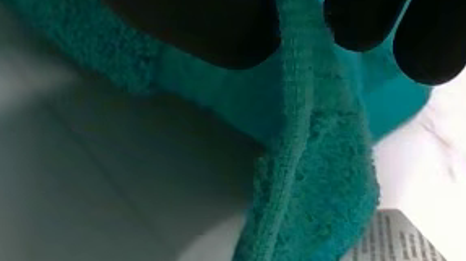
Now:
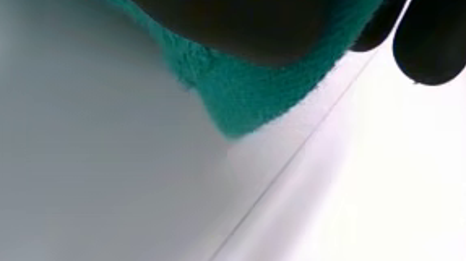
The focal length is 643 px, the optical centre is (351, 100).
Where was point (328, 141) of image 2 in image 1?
out of view
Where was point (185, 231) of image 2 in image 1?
out of view
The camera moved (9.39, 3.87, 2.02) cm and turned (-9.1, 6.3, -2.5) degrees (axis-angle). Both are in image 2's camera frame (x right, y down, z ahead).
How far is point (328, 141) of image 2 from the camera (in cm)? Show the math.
Match in image 1: out of view, so can't triangulate
Depth by eye ≈ 31.6 cm
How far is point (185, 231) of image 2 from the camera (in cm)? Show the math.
Match in image 1: out of view, so can't triangulate
Depth by eye ≈ 23.1 cm
